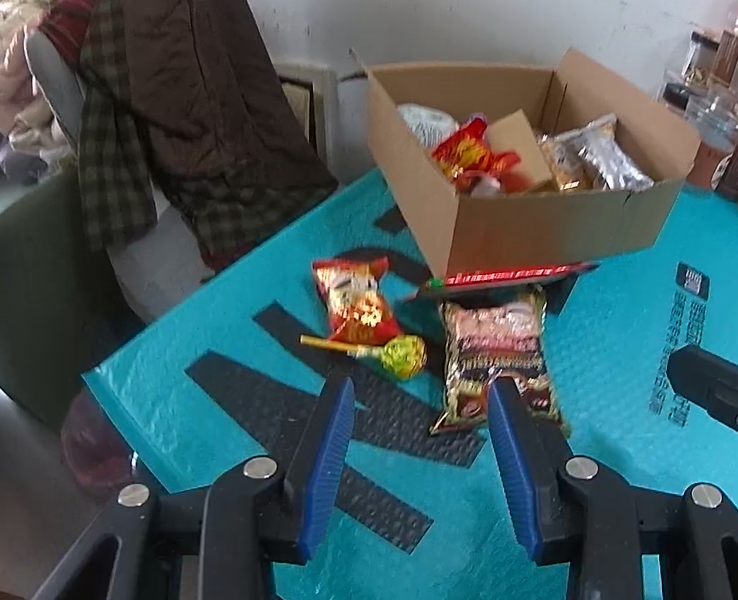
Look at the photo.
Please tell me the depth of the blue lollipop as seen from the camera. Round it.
I can't find the blue lollipop in this picture.
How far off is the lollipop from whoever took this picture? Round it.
Approx. 26cm
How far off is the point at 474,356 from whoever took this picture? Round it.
Approx. 24cm
